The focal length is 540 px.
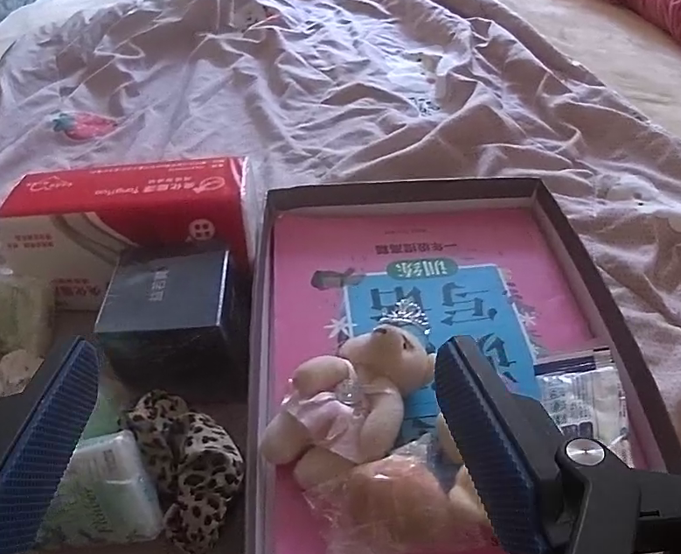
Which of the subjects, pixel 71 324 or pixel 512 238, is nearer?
pixel 71 324

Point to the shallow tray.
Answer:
(588, 253)

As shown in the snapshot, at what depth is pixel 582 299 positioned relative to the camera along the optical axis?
1.166 feet

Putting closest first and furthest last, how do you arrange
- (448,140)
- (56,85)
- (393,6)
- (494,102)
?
(448,140)
(494,102)
(56,85)
(393,6)

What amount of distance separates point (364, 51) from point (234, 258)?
1.445 feet

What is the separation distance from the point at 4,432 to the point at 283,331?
26.8 centimetres

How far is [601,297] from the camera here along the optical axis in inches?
13.13

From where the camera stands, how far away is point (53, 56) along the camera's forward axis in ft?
2.131

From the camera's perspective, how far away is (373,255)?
394 millimetres

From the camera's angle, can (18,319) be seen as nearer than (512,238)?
Yes

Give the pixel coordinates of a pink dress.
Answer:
[352, 410]

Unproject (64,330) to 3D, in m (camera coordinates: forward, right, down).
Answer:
(0.350, -0.195, 0.043)

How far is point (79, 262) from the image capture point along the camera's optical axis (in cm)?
33.4

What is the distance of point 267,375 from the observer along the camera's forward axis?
31.7cm

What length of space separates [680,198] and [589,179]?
95 mm

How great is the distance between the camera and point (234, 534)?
0.821ft

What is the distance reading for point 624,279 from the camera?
1.208 ft

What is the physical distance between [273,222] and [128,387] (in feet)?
0.561

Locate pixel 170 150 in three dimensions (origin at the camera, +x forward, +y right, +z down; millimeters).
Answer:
(494, -164, -120)
